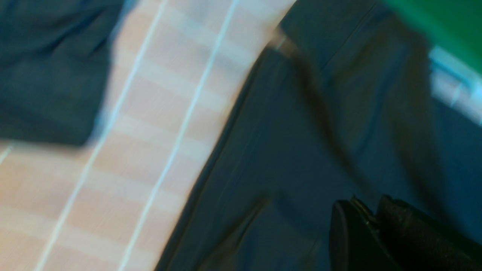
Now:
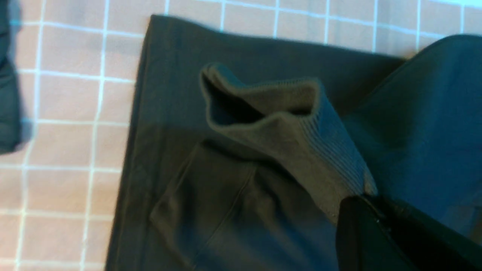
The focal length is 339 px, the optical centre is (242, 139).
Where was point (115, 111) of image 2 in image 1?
[198, 131]
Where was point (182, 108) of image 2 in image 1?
[266, 147]
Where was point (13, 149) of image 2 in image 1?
[83, 145]
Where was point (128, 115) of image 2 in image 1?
[210, 139]
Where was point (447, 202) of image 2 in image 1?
out of view
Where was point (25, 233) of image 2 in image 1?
[63, 240]
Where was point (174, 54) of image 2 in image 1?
[273, 91]
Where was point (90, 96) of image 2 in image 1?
[178, 108]
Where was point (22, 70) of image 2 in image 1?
[116, 59]
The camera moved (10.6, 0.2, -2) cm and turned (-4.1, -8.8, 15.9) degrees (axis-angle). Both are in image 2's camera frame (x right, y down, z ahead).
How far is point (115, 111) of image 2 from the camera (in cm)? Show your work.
In image 1: (198, 131)
Lens distortion: small
Corrected for the turn = (198, 131) rotated by (4.1, 8.8, -15.9) degrees = (246, 112)
Shift in x = 246 - 115 = 131 px
Pixels from centre = 246 - 242 = 4 px
Depth = (focal length * move right - pixels from centre * move ahead) / shift = (339 * 10.6 - 4 * (-2)) / 131 = (3593.4 - (-8)) / 131 = 3601.4 / 131 = 27.5 cm
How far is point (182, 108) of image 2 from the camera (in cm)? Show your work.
In image 1: (266, 147)
Lens distortion: small
Corrected for the turn = (266, 147) rotated by (4.1, 8.8, -15.9) degrees = (317, 109)
Shift in x = 317 - 182 = 135 px
Pixels from centre = 317 - 242 = 75 px
Depth = (focal length * move right - pixels from centre * move ahead) / shift = (339 * 10.6 - 75 * (-2)) / 135 = (3593.4 - (-150)) / 135 = 3743.4 / 135 = 27.7 cm
